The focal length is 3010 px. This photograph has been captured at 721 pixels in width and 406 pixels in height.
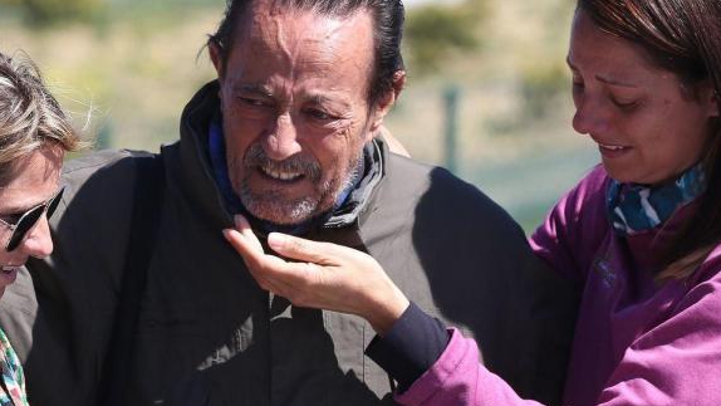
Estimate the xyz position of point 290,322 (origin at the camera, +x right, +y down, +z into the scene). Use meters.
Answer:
(-0.13, 0.22, 5.50)

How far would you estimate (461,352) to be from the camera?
5029mm

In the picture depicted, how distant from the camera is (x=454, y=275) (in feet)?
18.9

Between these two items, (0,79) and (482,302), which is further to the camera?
(482,302)

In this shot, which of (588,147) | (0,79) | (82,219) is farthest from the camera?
(588,147)

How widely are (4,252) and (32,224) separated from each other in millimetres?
69

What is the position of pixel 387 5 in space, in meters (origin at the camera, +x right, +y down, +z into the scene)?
(0.05, -0.37, 5.67)

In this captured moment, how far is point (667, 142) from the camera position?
16.7ft

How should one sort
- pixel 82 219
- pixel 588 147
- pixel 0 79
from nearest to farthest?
1. pixel 0 79
2. pixel 82 219
3. pixel 588 147

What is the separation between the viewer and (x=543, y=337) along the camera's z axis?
5791mm

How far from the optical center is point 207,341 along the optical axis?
551 centimetres

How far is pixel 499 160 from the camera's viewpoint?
26530 millimetres

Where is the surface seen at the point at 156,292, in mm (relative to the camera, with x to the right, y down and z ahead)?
(-378, 165, 5565)

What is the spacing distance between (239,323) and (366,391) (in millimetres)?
264

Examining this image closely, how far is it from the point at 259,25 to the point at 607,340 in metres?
0.84

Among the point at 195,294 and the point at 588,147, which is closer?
the point at 195,294

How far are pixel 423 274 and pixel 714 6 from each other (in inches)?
39.4

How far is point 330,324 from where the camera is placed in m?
5.50

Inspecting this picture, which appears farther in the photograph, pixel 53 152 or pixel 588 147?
pixel 588 147

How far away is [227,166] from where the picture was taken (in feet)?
18.1

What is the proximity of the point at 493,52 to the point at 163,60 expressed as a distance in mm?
4934

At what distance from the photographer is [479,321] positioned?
573 cm

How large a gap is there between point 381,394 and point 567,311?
51cm
